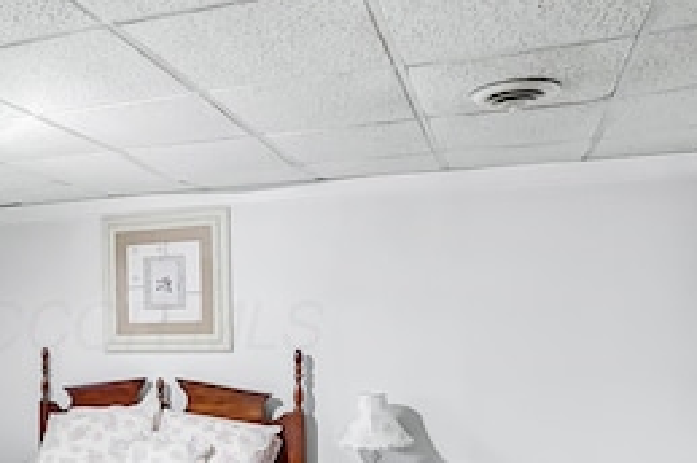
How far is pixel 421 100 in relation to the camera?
2998 millimetres

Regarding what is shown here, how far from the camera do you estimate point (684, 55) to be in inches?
107

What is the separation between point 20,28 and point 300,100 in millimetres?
1127

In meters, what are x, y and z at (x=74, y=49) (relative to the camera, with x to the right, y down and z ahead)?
(-0.80, -0.53, 2.17)

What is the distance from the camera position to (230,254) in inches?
177

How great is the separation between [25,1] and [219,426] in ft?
9.12

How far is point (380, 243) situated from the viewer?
4356 millimetres

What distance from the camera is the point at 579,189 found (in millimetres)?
4244

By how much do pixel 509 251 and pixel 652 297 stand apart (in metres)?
0.66

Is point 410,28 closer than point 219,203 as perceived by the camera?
Yes

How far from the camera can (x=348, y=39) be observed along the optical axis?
2.31m

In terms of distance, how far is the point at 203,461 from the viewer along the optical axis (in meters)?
3.84

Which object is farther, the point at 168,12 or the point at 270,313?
the point at 270,313

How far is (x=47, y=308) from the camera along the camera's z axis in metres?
4.70

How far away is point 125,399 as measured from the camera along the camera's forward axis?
174 inches

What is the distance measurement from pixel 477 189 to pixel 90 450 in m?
2.52

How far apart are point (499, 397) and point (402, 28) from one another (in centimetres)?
242

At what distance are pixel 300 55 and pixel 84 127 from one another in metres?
1.07

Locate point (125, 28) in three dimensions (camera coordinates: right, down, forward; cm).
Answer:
(-61, -55, 207)

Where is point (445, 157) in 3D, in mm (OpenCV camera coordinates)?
(416, -337, 3980)

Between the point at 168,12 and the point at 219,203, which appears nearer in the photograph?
the point at 168,12
